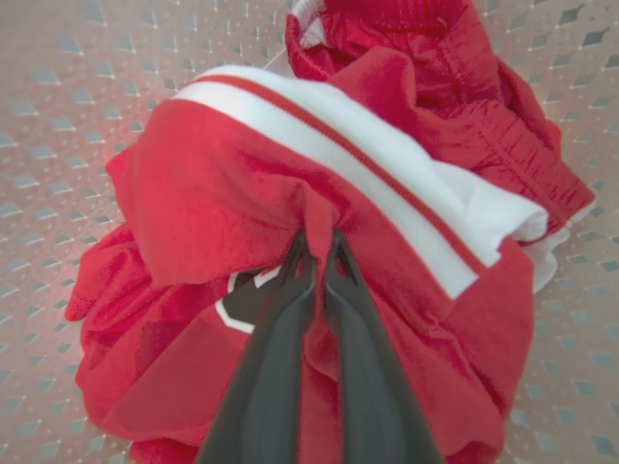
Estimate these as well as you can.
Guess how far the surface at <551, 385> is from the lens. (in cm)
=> 13.6
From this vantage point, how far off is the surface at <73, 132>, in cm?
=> 10.6
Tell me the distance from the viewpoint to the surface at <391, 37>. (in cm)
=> 15.2
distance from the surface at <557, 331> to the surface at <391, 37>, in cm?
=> 16.3
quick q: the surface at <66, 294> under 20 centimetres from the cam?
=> yes
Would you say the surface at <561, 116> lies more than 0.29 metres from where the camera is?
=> no
